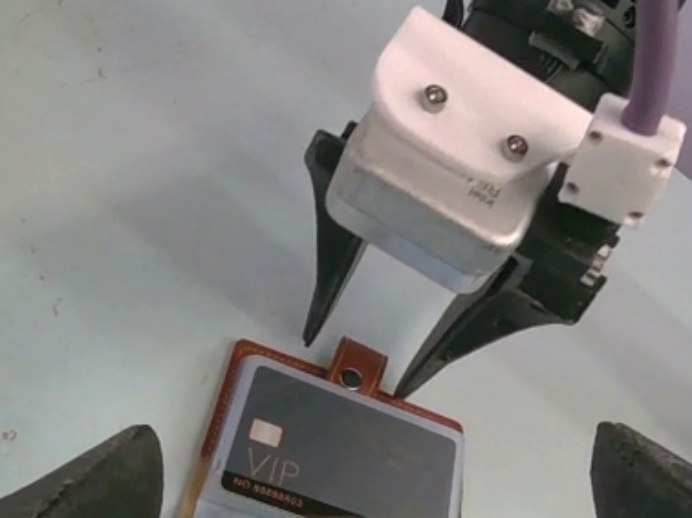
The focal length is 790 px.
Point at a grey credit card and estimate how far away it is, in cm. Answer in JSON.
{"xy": [334, 456], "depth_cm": 28.8}
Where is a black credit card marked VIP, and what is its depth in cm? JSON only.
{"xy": [313, 509], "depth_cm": 27.3}
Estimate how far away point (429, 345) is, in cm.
29.8
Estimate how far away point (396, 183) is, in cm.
16.2
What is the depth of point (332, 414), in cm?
29.8
